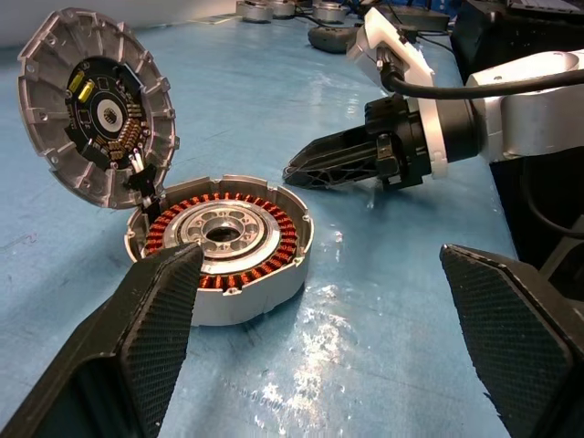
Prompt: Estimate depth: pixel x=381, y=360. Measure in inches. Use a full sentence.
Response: Relative to the camera, pixel x=381, y=360 sits at a depth of 6.4in.

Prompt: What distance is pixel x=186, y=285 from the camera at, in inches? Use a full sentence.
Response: Pixel x=186, y=285 lies at roughly 3.6in from the camera.

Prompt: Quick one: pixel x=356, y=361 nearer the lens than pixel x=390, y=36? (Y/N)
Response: Y

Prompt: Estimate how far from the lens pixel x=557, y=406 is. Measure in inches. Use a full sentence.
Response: Pixel x=557, y=406 appears at a camera distance of 2.4in.

